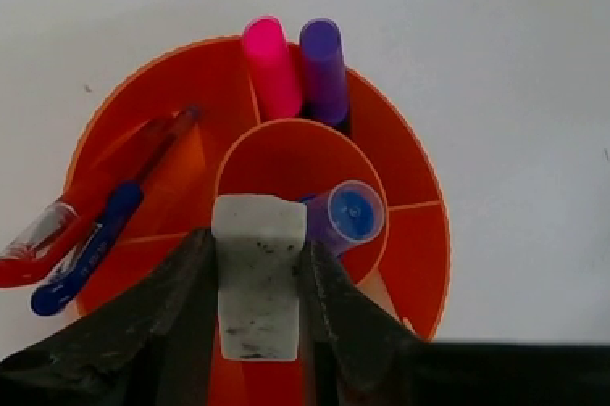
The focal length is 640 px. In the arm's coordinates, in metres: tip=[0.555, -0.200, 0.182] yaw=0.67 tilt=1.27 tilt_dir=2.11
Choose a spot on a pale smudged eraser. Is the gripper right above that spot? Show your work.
Pale smudged eraser: at (257, 287)
Going straight down, the gripper lands at: (256, 250)
Error right in the picture ≈ 0.003 m
Error up in the picture ≈ -0.007 m
Picture right, in the arm's axes = (cos(yaw), sin(yaw)) = (cos(0.67), sin(0.67)) = (0.784, 0.621)
Picture up, in the arm's axes = (-sin(yaw), cos(yaw)) = (-0.621, 0.784)
Move = error right · picture right + error up · picture up = 0.003 · (0.784, 0.621) + (-0.007) · (-0.621, 0.784) = (0.007, -0.004) m
New position = tip + move = (0.555, -0.200) + (0.007, -0.004) = (0.562, -0.204) m
Length of the move = √(0.007² + (-0.004)²) = 0.008 m
Lined up (within 0.02 m)? 0.008 < 0.02, so yes
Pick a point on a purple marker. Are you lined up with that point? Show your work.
Purple marker: at (323, 65)
Going straight down, the gripper lands at: (256, 250)
Error right in the picture ≈ 0.040 m
Error up in the picture ≈ 0.084 m
Picture right, in the arm's axes = (cos(yaw), sin(yaw)) = (cos(0.67), sin(0.67)) = (0.784, 0.621)
Picture up, in the arm's axes = (-sin(yaw), cos(yaw)) = (-0.621, 0.784)
Move = error right · picture right + error up · picture up = 0.040 · (0.784, 0.621) + 0.084 · (-0.621, 0.784) = (-0.021, 0.091) m
New position = tip + move = (0.555, -0.200) + (-0.021, 0.091) = (0.534, -0.109) m
Length of the move = √((-0.021)² + 0.091²) = 0.093 m
Lined up (within 0.02 m)? 0.093 ≥ 0.02, so no
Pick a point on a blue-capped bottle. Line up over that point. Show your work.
Blue-capped bottle: at (350, 215)
Going straight down, the gripper lands at: (256, 250)
Error right in the picture ≈ 0.028 m
Error up in the picture ≈ 0.013 m
Picture right, in the arm's axes = (cos(yaw), sin(yaw)) = (cos(0.67), sin(0.67)) = (0.784, 0.621)
Picture up, in the arm's axes = (-sin(yaw), cos(yaw)) = (-0.621, 0.784)
Move = error right · picture right + error up · picture up = 0.028 · (0.784, 0.621) + 0.013 · (-0.621, 0.784) = (0.014, 0.028) m
New position = tip + move = (0.555, -0.200) + (0.014, 0.028) = (0.569, -0.172) m
Length of the move = √(0.014² + 0.028²) = 0.031 m
Lined up before moving (within 0.02 m)? 0.031 ≥ 0.02, so no
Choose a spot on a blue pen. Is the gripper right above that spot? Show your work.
Blue pen: at (89, 255)
Going straight down, the gripper lands at: (256, 250)
Error right in the picture ≈ -0.034 m
Error up in the picture ≈ 0.005 m
Picture right, in the arm's axes = (cos(yaw), sin(yaw)) = (cos(0.67), sin(0.67)) = (0.784, 0.621)
Picture up, in the arm's axes = (-sin(yaw), cos(yaw)) = (-0.621, 0.784)
Move = error right · picture right + error up · picture up = -0.034 · (0.784, 0.621) + 0.005 · (-0.621, 0.784) = (-0.030, -0.017) m
New position = tip + move = (0.555, -0.200) + (-0.030, -0.017) = (0.525, -0.217) m
Length of the move = √((-0.030)² + (-0.017)²) = 0.034 m
Lined up (within 0.02 m)? 0.034 ≥ 0.02, so no
